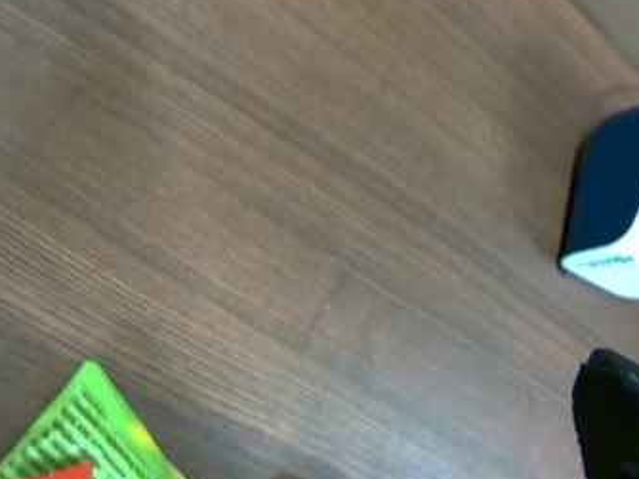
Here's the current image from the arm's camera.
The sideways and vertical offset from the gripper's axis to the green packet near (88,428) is 0.068m to the left and 0.120m down.
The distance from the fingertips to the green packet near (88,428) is 0.167m.
